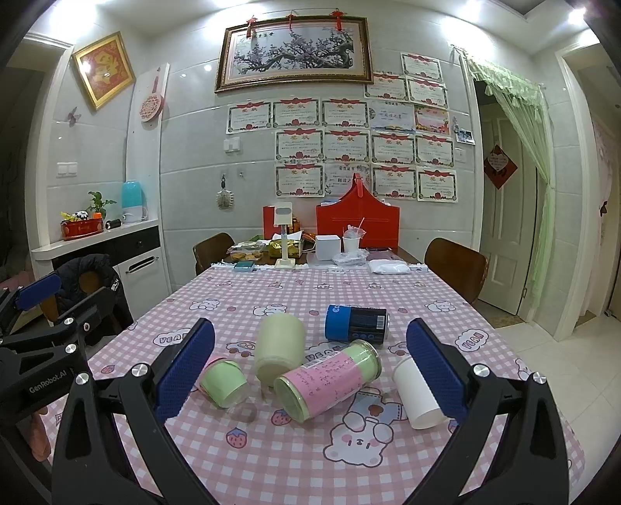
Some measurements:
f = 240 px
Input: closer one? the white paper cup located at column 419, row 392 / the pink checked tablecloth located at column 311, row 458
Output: the pink checked tablecloth
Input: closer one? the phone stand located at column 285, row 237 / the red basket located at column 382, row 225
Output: the phone stand
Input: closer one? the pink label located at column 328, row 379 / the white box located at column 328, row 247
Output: the pink label
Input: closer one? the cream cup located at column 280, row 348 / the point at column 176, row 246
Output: the cream cup located at column 280, row 348
